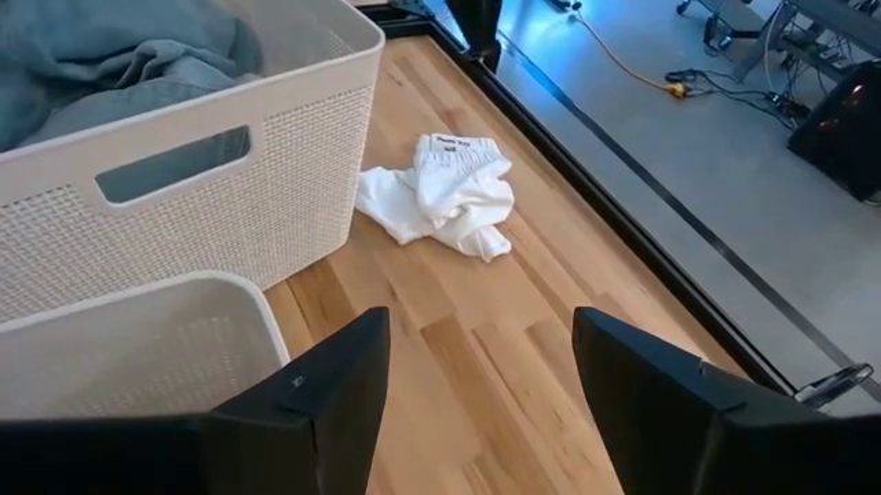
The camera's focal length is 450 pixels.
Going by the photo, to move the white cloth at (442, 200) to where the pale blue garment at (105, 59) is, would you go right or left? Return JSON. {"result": "left"}
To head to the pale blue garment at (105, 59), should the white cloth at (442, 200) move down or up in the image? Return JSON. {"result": "up"}
